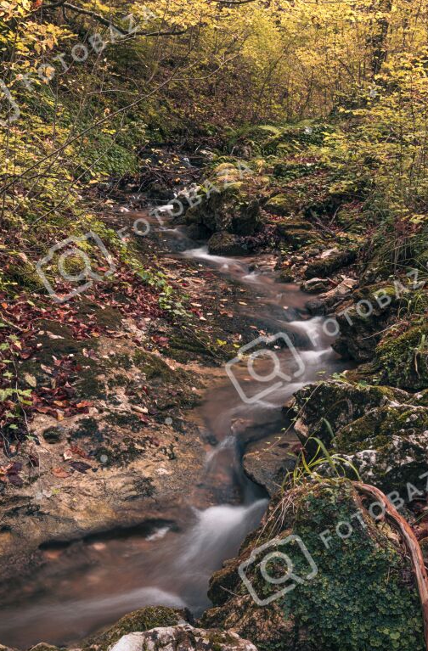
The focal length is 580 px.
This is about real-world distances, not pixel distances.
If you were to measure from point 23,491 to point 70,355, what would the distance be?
1755 mm

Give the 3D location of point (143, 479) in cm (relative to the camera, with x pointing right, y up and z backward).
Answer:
(-68, -149, -549)

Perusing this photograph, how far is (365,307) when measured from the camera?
7.54 metres

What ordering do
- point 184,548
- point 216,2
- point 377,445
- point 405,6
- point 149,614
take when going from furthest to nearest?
point 405,6 → point 216,2 → point 184,548 → point 377,445 → point 149,614

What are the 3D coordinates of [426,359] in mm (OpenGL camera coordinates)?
(1978, -321, -5484)

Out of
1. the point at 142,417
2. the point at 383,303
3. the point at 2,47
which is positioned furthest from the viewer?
the point at 2,47

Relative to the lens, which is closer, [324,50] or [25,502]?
[25,502]

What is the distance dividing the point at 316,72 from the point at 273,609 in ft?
51.5

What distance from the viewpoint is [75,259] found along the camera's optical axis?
7.77 m

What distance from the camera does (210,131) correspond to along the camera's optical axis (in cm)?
1575

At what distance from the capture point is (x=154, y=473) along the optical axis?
221 inches

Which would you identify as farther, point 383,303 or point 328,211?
point 328,211

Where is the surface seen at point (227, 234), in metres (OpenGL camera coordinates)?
(0.26, 1.82, -11.72)

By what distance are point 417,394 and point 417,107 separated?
19.1ft

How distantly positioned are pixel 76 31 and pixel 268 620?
13.6 m

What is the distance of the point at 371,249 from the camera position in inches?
369

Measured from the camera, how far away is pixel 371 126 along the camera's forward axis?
10514 millimetres

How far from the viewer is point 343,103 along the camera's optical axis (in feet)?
52.4

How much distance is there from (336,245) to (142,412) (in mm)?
5943

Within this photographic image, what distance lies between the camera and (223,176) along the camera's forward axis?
12.4 metres

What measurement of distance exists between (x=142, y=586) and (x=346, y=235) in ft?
25.1

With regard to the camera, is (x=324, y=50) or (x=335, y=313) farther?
(x=324, y=50)

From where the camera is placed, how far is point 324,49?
15163mm
